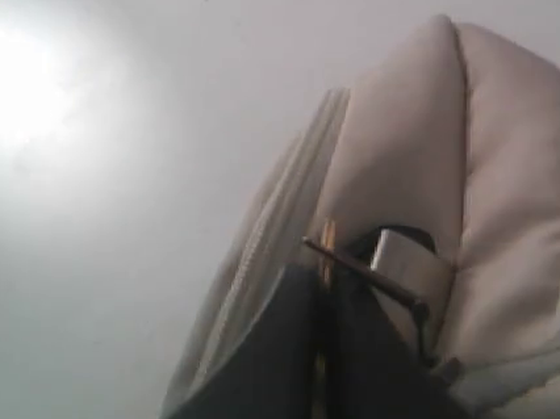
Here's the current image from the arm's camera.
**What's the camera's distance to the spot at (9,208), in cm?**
50

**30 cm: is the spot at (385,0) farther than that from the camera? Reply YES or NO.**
YES

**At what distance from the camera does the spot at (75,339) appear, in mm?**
415

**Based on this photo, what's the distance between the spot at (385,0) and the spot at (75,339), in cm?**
31

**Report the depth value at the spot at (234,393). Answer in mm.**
79

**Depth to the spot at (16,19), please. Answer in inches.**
26

